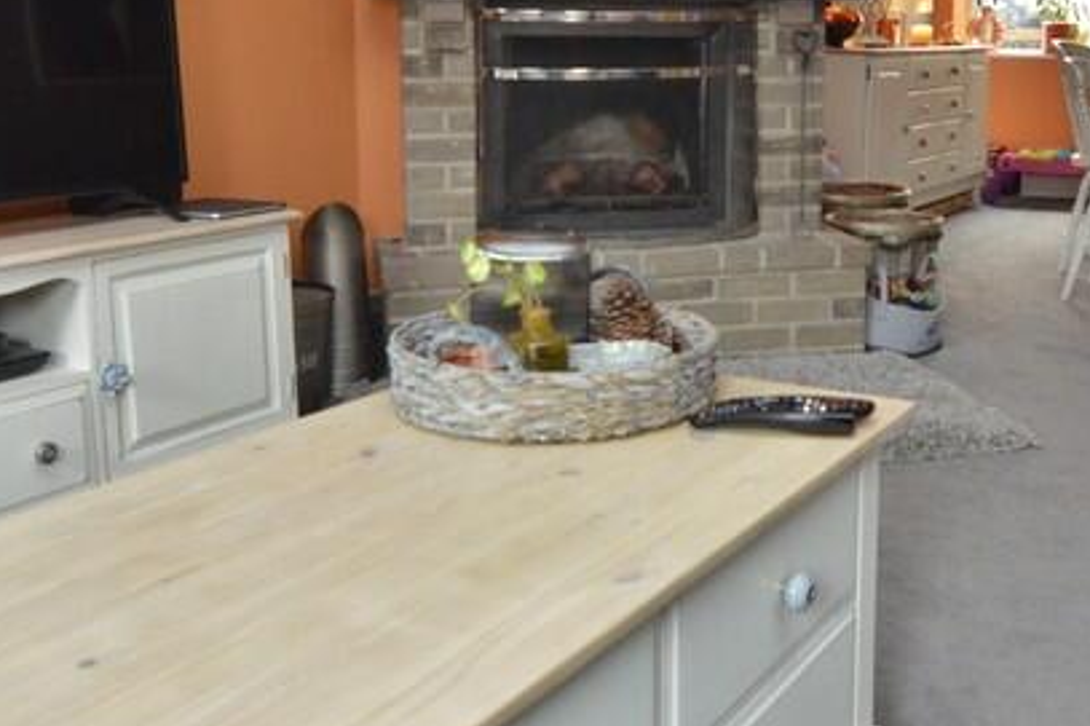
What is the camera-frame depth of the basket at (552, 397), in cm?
141.7
